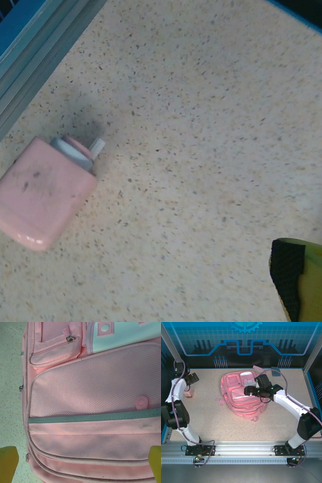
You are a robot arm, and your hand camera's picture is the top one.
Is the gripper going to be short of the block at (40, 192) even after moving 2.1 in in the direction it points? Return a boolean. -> True
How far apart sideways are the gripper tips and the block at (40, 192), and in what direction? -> 59 mm to the left
